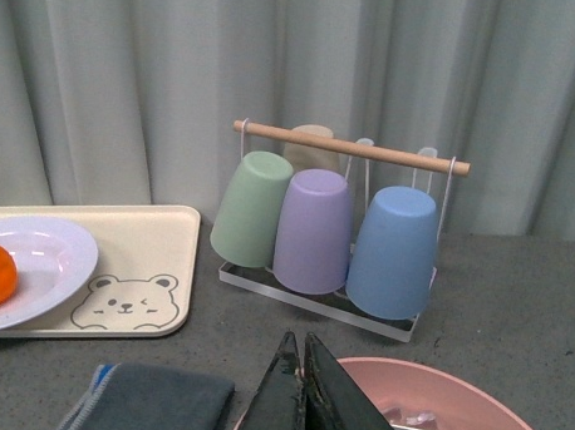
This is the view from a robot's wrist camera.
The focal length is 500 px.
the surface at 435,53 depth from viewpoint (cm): 63
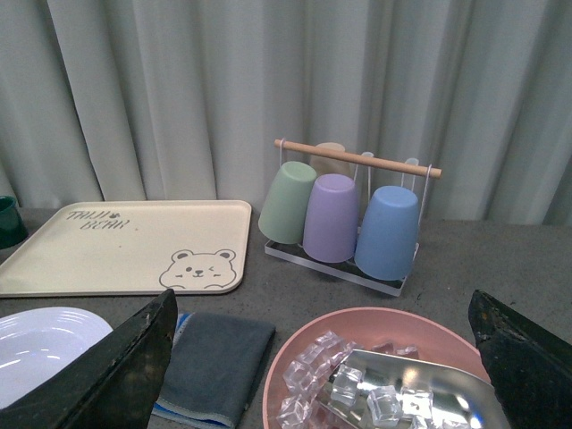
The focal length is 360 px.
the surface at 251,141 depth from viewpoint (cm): 65
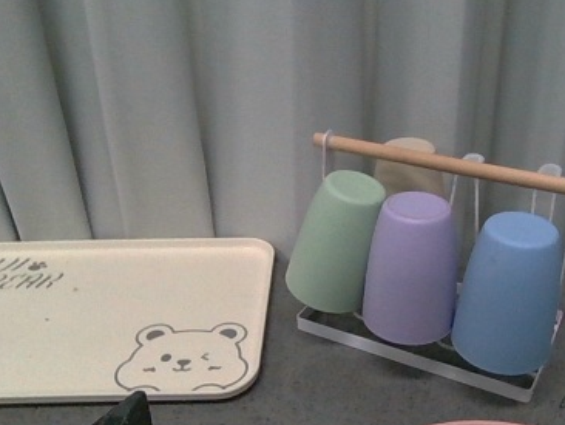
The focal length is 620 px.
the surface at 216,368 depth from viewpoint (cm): 54
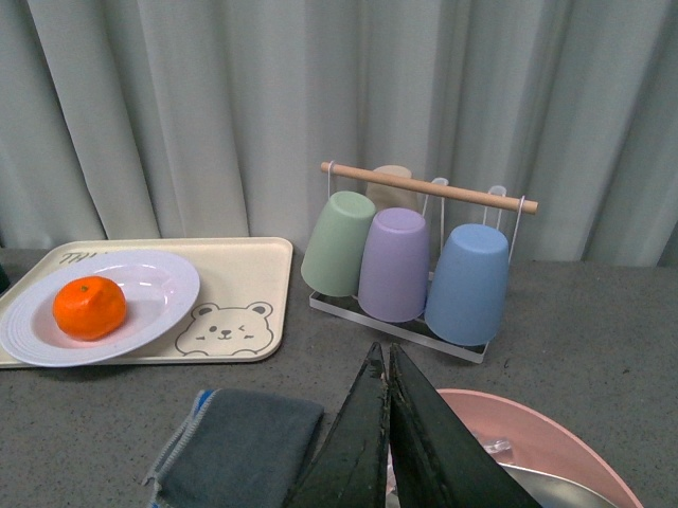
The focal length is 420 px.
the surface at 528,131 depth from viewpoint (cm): 59
